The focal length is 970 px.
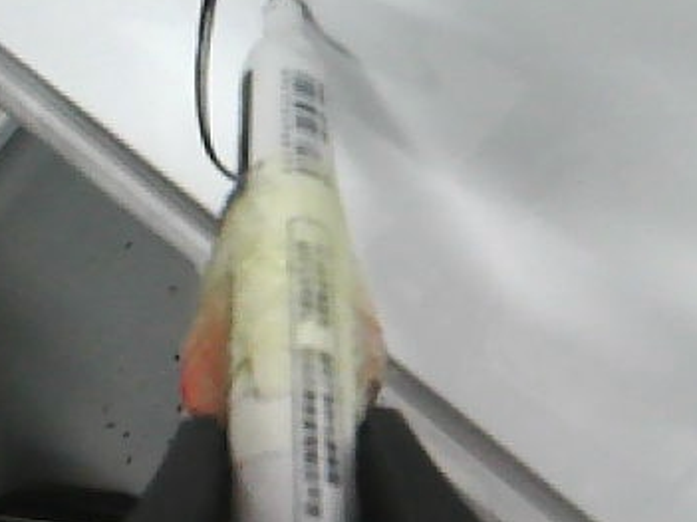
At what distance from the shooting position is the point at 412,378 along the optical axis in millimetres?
221

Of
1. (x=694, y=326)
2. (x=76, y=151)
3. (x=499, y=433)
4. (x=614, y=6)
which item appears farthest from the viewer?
(x=76, y=151)

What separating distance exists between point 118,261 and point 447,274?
97.0 centimetres

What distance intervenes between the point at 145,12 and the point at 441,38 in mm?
75

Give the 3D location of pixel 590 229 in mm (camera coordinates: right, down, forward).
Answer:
(39, -5, 158)

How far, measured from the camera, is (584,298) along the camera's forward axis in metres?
0.17

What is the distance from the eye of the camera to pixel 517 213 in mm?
167

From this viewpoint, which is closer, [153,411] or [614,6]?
[614,6]

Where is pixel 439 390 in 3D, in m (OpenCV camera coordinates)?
(0.020, 0.029, 0.218)

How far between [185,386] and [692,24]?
81 mm

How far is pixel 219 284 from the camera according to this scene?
0.12m

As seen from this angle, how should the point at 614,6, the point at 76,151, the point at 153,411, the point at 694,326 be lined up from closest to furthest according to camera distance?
the point at 614,6, the point at 694,326, the point at 76,151, the point at 153,411

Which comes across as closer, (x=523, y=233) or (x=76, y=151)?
(x=523, y=233)

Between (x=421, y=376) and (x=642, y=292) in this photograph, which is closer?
(x=642, y=292)

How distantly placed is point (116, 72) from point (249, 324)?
124mm

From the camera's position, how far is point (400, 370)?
0.727 ft

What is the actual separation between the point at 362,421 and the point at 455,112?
0.222ft

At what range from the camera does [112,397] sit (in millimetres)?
1092

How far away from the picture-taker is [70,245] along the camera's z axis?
1129 mm

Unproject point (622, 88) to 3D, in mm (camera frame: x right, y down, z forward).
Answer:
(38, -24, 136)

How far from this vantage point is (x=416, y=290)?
0.656ft

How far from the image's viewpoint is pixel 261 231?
0.12 metres
